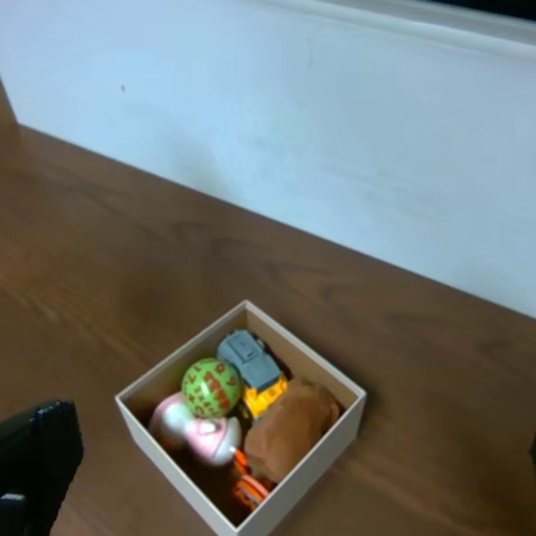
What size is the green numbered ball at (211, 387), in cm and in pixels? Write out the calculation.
Real size: about 6.4 cm
Edges: (190, 409), (232, 366)
Size in pixels = sqrt((232 - 190)^2 + (409 - 366)^2) = 60 px
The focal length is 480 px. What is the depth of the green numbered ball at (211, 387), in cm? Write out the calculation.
Distance from the camera = focal length * real size / size in pixels = 480 * 6.4 / 60 = 51.2 cm
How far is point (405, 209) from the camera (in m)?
0.711
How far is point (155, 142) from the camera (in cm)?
88.4
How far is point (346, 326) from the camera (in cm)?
69.6
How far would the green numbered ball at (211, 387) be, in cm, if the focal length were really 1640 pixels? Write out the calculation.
Distance from the camera = focal length * real size / size in pixels = 1640 * 6.4 / 60 = 174.9 cm
